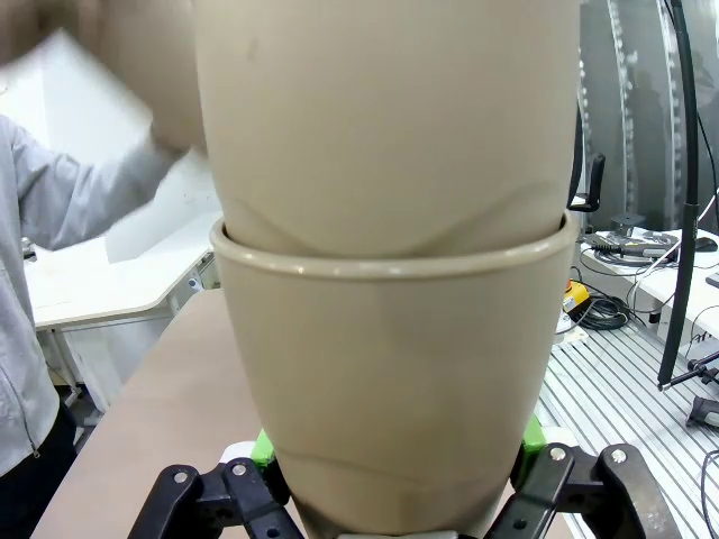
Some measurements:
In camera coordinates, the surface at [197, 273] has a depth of 147.0 cm.
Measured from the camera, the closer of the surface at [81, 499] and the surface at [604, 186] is the surface at [81, 499].
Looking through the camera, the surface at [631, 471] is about 7.5 cm away.
